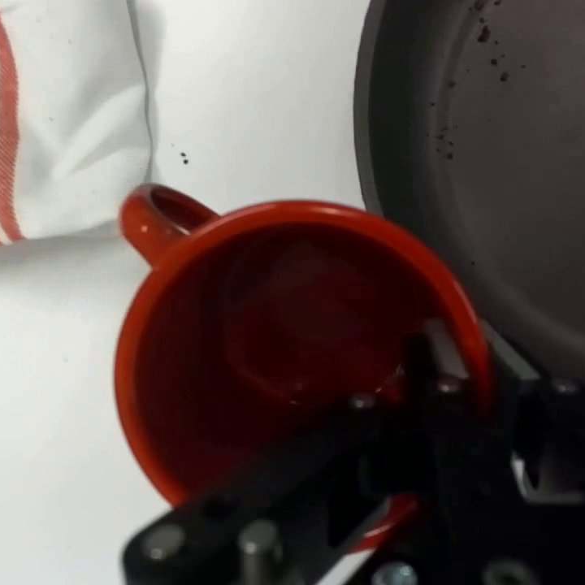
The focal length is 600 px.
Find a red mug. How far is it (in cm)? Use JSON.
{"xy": [292, 285], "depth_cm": 20.3}
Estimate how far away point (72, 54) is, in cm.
29.4
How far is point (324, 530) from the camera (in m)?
0.110
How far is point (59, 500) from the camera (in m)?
0.355
